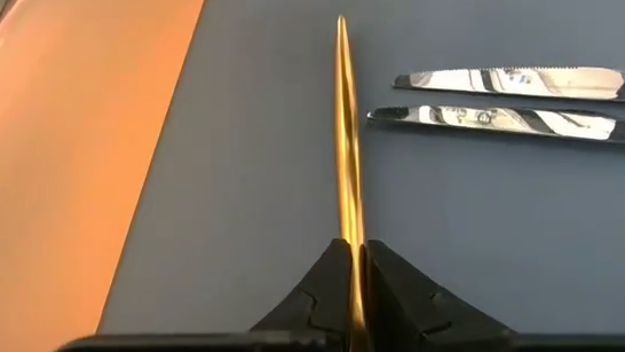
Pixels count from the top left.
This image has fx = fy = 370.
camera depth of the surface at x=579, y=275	9.9 cm.
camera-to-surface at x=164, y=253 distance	11.7 cm.
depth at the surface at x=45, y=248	12.4 cm.
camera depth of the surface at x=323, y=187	12.3 cm.
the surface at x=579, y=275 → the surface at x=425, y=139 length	6.1 cm.
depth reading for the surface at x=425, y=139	12.8 cm.
